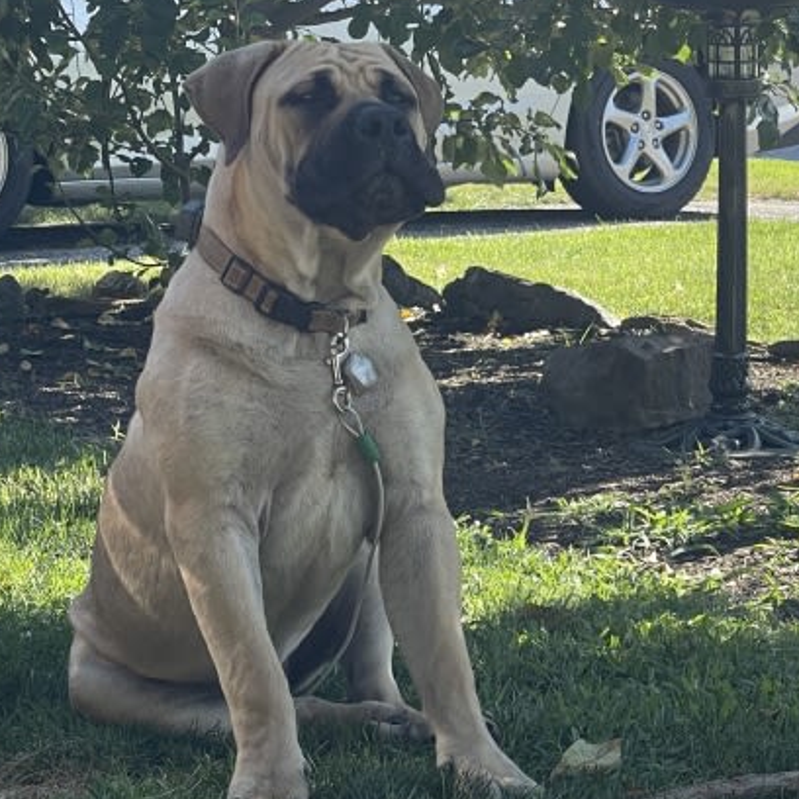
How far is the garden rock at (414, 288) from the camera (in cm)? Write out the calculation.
Opposite edges: (381, 262), (440, 306)
Real size ≈ 32.6 cm
Size in pixels = √((440 - 381)² + (306 - 262)²) = 74 px
Focal length ≈ 2260 px
Depth = focal length · real size / size in pixels = 2260 · 32.6 / 74 = 995.6 cm
